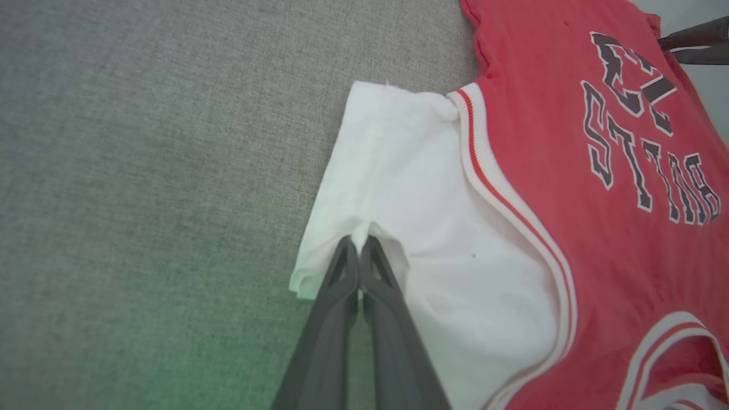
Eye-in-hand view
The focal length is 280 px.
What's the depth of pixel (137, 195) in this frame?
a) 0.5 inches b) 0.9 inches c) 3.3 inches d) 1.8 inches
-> c) 3.3 inches
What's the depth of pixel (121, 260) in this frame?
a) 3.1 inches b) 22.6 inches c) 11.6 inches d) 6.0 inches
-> a) 3.1 inches
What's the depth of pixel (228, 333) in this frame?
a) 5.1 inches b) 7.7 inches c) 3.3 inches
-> c) 3.3 inches
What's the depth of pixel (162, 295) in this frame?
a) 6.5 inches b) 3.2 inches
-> b) 3.2 inches
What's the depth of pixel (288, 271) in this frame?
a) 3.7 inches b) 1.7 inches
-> a) 3.7 inches
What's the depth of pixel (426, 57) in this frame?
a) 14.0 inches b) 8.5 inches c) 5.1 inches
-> c) 5.1 inches
